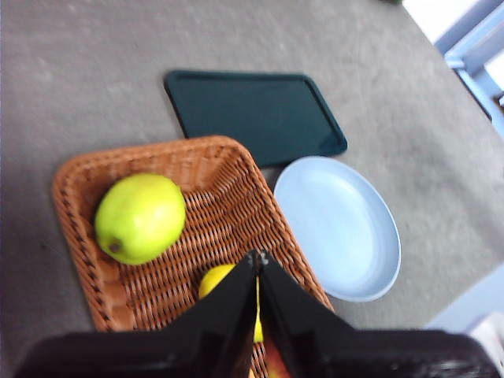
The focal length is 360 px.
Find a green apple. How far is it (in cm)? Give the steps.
Position in the image: (140, 214)
Opposite edges: (105, 252), (174, 183)
Apparent size = √((174 - 105)² + (252 - 183)²) = 98 px
Physical size ≈ 8.0 cm
Distance = focal length · physical size / apparent size = 360 · 8.0 / 98 = 29.4 cm
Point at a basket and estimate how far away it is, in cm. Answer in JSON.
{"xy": [235, 216], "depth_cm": 40.4}
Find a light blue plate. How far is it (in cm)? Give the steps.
Position in the image: (342, 224)
Opposite edges: (309, 157), (379, 297)
Apparent size = √((379 - 309)² + (297 - 157)²) = 157 px
Physical size ≈ 20.4 cm
Distance = focal length · physical size / apparent size = 360 · 20.4 / 157 = 46.8 cm
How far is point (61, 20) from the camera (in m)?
0.448
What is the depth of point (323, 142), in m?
0.565
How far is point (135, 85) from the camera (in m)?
0.452
